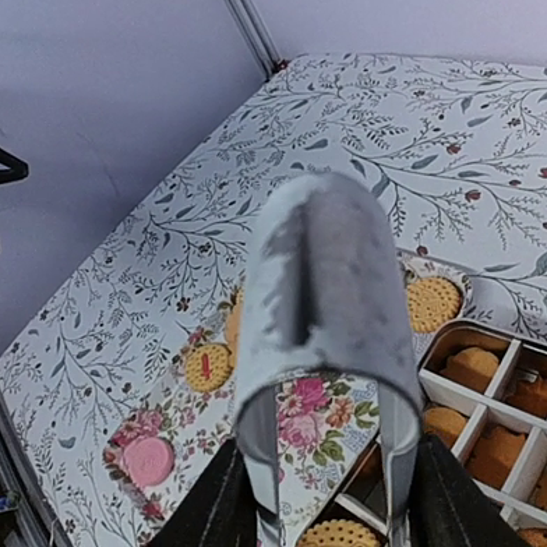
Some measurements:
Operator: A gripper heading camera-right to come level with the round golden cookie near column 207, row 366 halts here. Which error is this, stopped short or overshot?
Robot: Overshot.
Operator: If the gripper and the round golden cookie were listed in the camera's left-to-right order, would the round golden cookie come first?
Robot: Yes.
